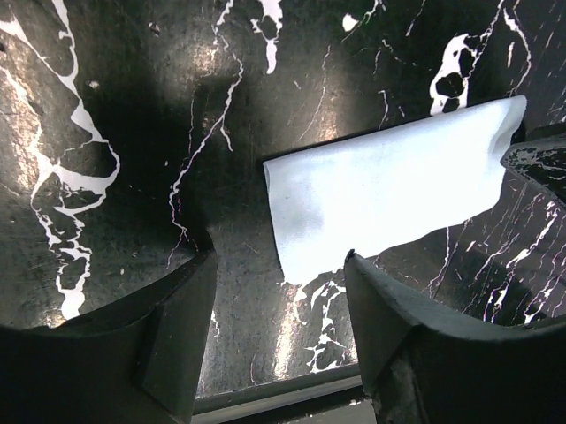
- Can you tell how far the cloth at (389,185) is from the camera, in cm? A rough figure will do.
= 17
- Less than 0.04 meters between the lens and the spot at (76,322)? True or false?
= false
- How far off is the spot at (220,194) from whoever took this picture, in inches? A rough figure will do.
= 6
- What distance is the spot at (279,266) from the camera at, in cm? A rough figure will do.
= 17
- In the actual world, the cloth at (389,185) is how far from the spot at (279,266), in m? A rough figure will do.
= 0.07
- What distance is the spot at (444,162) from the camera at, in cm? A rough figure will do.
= 18
